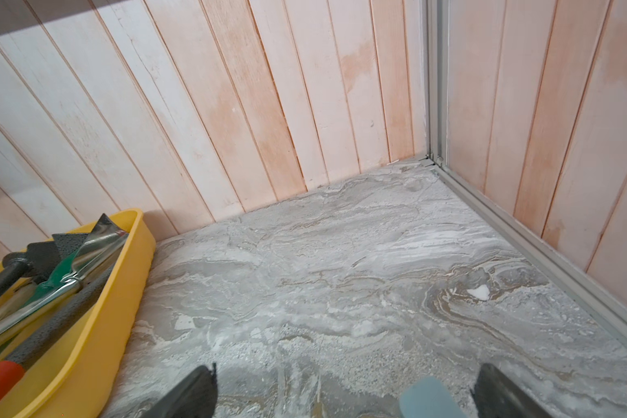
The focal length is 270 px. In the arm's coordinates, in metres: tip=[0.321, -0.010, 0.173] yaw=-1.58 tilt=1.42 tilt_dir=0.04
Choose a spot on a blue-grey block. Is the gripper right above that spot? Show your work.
Blue-grey block: at (432, 416)
Where the gripper would land: below the picture
Offset right in the picture ≈ 0.029 m
Offset up in the picture ≈ 0.028 m
Picture right, in the arm's axes = (cos(yaw), sin(yaw)) = (cos(-1.58), sin(-1.58)) = (-0.009, -1.000)
Picture up, in the arm's axes = (-sin(yaw), cos(yaw)) = (1.000, -0.009)
Move = offset right · picture right + offset up · picture up = 0.029 · (-0.009, -1.000) + 0.028 · (1.000, -0.009) = (0.028, -0.029) m
New position = tip + move = (0.321, -0.010) + (0.028, -0.029) = (0.349, -0.039) m
Length of the move = √(0.028² + (-0.029)²) = 0.040 m
Lined up (within 0.02 m)? 0.040 ≥ 0.02, so no
